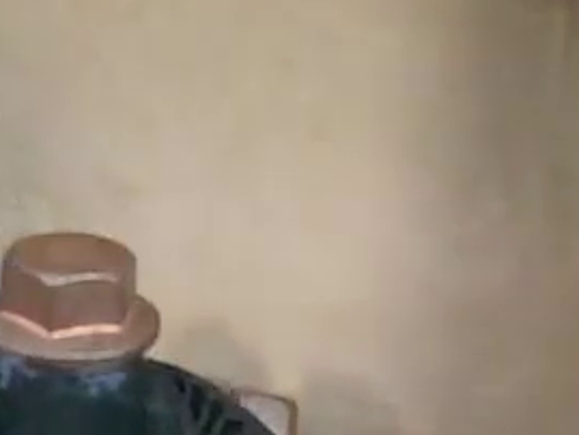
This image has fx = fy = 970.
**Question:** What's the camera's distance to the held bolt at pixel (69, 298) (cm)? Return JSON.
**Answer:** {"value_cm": 10.6}

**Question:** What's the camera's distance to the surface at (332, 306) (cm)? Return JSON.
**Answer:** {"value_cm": 18.4}

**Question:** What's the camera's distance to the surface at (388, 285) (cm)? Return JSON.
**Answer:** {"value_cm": 18.5}

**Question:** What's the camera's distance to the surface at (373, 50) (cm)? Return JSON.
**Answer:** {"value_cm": 19.2}

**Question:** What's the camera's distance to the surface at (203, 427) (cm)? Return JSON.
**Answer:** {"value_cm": 11.1}

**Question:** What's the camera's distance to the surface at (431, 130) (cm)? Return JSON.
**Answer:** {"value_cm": 18.9}

